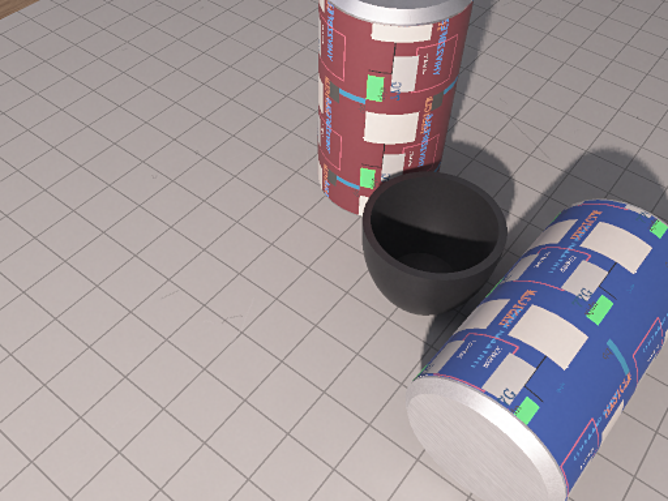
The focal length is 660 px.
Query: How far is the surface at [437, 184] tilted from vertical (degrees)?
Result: 3°
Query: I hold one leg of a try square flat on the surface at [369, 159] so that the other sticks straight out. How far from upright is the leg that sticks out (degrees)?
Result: 90°
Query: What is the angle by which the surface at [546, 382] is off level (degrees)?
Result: 12°
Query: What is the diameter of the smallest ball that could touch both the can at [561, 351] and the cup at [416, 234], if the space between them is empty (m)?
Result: 0.005 meters
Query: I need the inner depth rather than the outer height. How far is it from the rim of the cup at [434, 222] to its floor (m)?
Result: 0.043 meters
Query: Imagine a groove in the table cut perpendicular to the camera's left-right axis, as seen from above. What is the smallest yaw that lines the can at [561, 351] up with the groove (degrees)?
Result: 39°
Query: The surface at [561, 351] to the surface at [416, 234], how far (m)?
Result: 0.118 meters
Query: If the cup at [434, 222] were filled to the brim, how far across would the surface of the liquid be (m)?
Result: 0.056 meters
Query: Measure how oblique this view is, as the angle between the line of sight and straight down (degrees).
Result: 39°
